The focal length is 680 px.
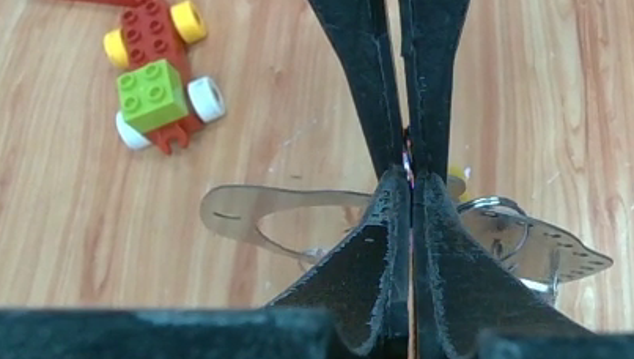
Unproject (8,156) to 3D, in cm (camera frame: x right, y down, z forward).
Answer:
(-20.3, -1.7, 48.7)

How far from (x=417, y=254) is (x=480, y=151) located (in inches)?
11.85

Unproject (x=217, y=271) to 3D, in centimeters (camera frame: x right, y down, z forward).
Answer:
(-5.5, 5.2, 41.3)

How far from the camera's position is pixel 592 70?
0.385 meters

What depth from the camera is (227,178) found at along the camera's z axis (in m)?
0.432

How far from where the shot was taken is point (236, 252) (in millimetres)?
414

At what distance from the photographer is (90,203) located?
455mm

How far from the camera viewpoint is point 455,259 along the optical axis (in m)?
0.097

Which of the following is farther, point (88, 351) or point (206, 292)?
point (206, 292)

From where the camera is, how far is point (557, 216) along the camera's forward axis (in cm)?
36.4

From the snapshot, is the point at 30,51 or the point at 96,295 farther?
the point at 30,51

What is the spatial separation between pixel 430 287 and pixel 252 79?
1.241 feet

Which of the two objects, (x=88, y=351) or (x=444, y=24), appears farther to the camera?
(x=444, y=24)

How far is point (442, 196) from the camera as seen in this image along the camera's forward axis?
4.98 inches

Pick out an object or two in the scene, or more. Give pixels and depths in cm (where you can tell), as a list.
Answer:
- keyring (257, 211)
- green-yellow-red toy car (159, 79): 41.4 cm
- thin wire ring (497, 214)

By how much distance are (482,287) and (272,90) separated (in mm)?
368

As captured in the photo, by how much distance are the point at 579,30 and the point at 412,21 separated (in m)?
0.316

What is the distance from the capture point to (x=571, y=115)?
38.0cm
